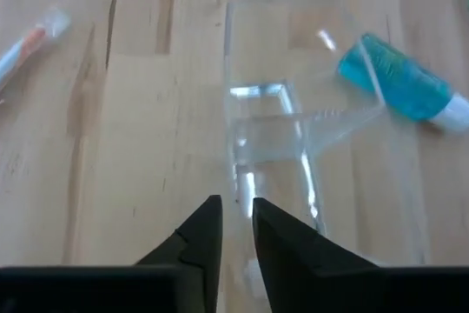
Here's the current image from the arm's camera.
In this image, is the white cap at (455, 118) less than 14 centimeters from the tips of the fingers? Return a boolean.
Answer:
false
State whether the small blue bottle at (419, 94) appears left or right of the gripper.
Answer:
right
Going by the picture from the wrist, should the gripper shift up or shift down to point at the small blue bottle at (419, 94)?
Answer:
up
how far do I still have to push forward to be even with the small blue bottle at (419, 94)
Report lengths in centimetres.
Answer:
9.0 centimeters
